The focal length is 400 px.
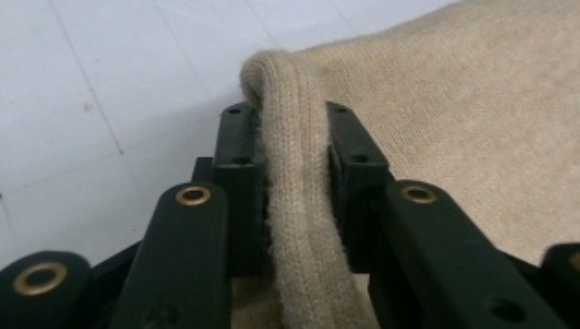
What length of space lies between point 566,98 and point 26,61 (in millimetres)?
174

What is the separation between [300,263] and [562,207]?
8.7 centimetres

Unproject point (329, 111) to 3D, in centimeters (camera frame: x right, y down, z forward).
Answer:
(1.0, -1.4, 10.4)

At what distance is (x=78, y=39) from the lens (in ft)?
0.394

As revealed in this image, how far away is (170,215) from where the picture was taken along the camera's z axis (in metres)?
0.071

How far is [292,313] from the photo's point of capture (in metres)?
0.079

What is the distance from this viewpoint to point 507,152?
126mm

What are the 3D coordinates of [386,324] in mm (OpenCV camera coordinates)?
(18, 30, 77)

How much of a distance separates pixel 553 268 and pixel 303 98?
57 millimetres

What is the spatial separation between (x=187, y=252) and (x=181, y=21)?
0.096 meters

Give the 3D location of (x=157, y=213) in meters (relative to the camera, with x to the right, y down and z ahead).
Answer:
(-0.024, 0.009, 0.071)

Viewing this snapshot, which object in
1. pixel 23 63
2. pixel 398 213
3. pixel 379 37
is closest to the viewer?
pixel 398 213

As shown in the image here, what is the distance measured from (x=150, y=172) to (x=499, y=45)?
0.406 feet

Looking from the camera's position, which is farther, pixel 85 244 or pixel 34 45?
pixel 34 45

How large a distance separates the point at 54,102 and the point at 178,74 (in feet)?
0.119

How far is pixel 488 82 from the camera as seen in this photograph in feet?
0.445

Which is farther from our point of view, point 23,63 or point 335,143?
point 23,63

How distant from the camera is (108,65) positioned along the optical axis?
11.8 centimetres

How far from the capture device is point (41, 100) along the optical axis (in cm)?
10.8

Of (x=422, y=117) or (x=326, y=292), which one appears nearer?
(x=326, y=292)

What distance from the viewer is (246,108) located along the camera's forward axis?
0.105 meters

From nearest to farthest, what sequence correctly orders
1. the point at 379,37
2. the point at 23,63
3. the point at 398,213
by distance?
1. the point at 398,213
2. the point at 23,63
3. the point at 379,37

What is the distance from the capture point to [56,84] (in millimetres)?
112
